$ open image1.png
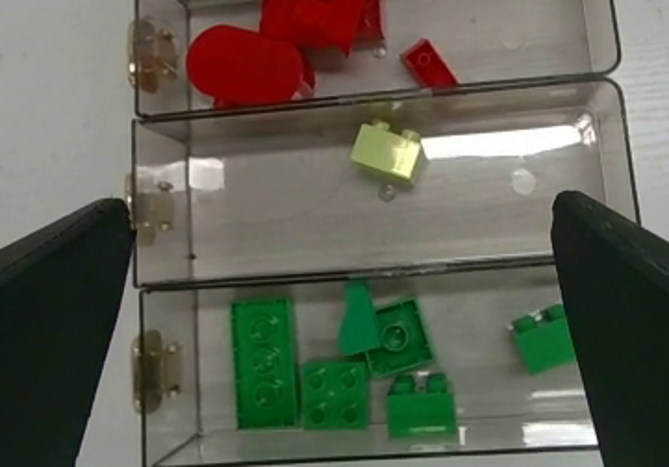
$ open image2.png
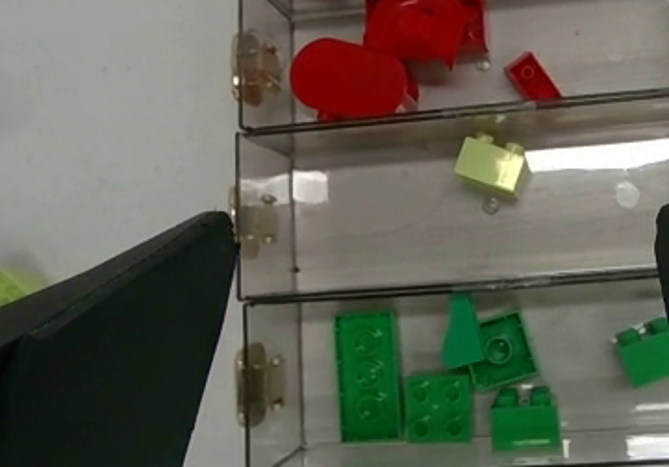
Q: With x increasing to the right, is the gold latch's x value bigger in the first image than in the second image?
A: No.
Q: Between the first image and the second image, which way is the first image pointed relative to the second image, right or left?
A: Right.
